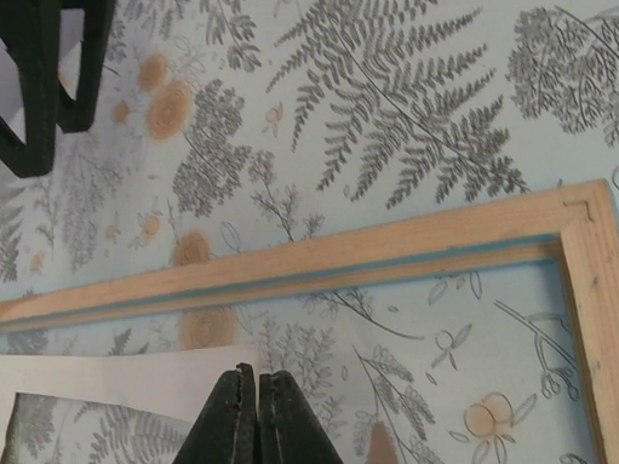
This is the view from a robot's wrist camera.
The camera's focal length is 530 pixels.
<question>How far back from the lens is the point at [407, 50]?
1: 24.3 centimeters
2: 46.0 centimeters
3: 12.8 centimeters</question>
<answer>1: 24.3 centimeters</answer>
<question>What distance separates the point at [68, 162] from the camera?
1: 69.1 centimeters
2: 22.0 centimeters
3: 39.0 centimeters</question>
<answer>3: 39.0 centimeters</answer>
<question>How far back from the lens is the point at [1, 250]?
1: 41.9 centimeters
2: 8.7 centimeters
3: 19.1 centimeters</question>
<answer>1: 41.9 centimeters</answer>
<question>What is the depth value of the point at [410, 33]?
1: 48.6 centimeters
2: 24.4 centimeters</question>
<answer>2: 24.4 centimeters</answer>
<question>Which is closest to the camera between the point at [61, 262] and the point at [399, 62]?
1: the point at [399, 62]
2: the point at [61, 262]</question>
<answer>1: the point at [399, 62]</answer>
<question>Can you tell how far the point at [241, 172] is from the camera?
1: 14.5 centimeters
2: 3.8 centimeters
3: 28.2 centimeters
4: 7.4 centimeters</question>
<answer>3: 28.2 centimeters</answer>
